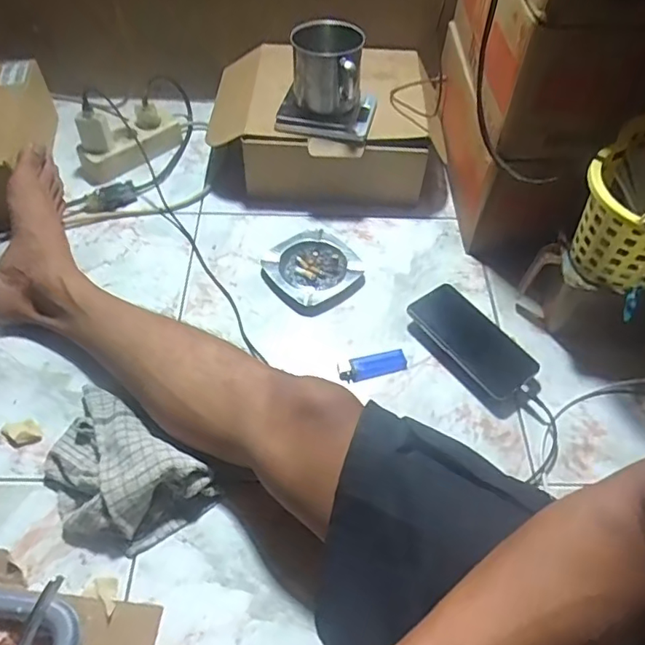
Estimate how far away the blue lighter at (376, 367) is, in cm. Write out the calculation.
Edge pixels: (338, 374), (406, 358)
Actual size ≈ 8.1 cm
Size in pixels = √((406 - 338)² + (374 - 358)²) = 70 px
Focal length ≈ 550 px
Depth = focal length × actual size / size in pixels = 550 × 8.1 / 70 = 63.6 cm
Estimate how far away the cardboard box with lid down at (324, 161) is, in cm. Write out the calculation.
Edge pixels: (208, 121), (441, 132)
Actual size ≈ 36.0 cm
Size in pixels = √((441 - 208)² + (132 - 121)²) = 233 px
Depth = focal length × actual size / size in pixels = 550 × 36.0 / 233 = 85.0 cm
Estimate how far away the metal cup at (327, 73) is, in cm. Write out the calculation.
Edge pixels: (327, 19), (327, 116)
Actual size ≈ 12.7 cm
Size in pixels = 116 - 19 = 97 px
Depth = focal length × actual size / size in pixels = 550 × 12.7 / 97 = 72.0 cm
